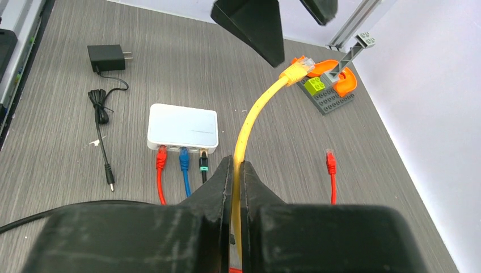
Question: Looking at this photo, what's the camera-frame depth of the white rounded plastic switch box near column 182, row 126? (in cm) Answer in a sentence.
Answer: The white rounded plastic switch box near column 182, row 126 sits 37.2 centimetres from the camera.

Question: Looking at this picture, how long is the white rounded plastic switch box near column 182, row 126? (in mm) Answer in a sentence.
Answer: From one end to the other, the white rounded plastic switch box near column 182, row 126 is roughly 103 millimetres.

